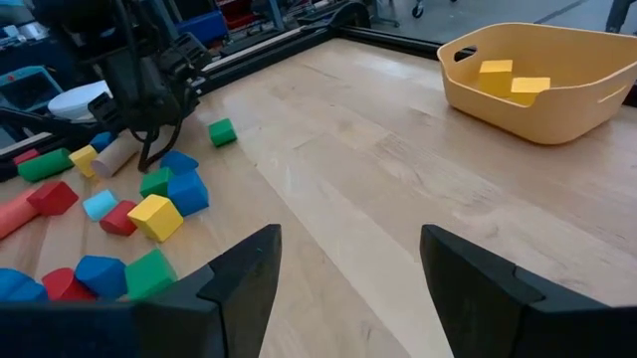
Drawing a vertical line through the green cube at (151,274), how many of the red block at (54,198) and the green cube at (151,274) lie strictly to its left in the picture: one or none? one
When rendering a z-buffer whose values increase with distance from the camera, which has the smaller value, the red block at (54,198) or the green cube at (151,274)? the green cube
If a sideways scanning beam hits the red block at (54,198) after the green cube at (151,274), is it travelling toward the right or left? left
Sweeping upward from the bottom border of the picture, would the red block at (54,198) be reached after the green cube at (151,274)? yes
If this photo were printed as a transparency, would the yellow bin at (587,59) appear on the right or left when viewed face-down? left
